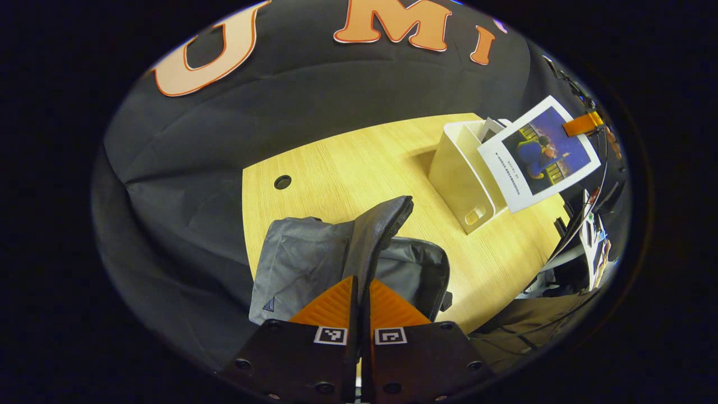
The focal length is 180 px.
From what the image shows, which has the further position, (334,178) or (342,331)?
(334,178)

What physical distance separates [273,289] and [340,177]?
0.39 metres

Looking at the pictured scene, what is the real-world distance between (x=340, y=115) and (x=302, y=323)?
60.7 cm

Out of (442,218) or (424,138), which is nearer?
(442,218)

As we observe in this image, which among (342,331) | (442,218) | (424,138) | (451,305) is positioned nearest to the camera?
(342,331)

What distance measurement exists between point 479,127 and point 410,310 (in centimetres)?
54.0

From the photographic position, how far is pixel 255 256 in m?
0.39

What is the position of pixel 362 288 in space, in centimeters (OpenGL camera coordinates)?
(0.3, -6.6, -11.7)

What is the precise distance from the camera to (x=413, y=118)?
66.0cm

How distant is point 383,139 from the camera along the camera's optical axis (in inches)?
23.58

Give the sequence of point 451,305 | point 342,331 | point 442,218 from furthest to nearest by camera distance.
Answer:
point 442,218, point 451,305, point 342,331

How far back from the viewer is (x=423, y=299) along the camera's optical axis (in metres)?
0.31

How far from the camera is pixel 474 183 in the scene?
1.078ft

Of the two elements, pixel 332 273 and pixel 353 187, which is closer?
pixel 332 273

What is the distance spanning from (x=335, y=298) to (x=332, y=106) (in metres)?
0.56

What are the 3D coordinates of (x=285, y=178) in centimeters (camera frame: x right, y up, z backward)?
(-22.7, 10.4, -52.4)

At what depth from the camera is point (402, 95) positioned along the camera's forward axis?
1.672 feet

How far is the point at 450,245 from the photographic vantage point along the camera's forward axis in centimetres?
40.6

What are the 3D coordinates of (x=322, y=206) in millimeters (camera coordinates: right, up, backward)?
(-96, 3, -475)

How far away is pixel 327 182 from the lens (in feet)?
1.68

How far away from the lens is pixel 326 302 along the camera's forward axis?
0.10 m

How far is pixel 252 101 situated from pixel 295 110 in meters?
0.14

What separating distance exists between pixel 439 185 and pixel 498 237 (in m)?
0.26
